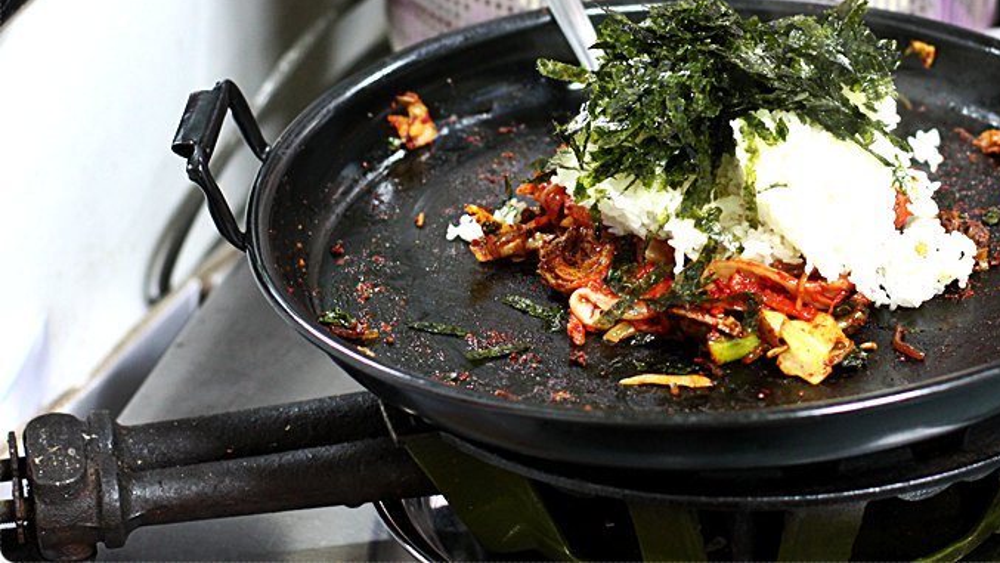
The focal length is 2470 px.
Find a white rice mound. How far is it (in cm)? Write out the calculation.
Position in the image: (808, 209)
Endpoints: (557, 179), (974, 244)
Size in pixels = √((974 − 557)² + (244 − 179)²) = 422 px
Physical size ≈ 15.7 cm
Depth = focal length × physical size / size in pixels = 2470 × 15.7 / 422 = 91.9 cm
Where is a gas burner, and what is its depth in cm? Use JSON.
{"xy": [864, 469], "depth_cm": 87.3}
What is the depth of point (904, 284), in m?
0.94
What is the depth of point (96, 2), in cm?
112.1
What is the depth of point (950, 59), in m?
1.06
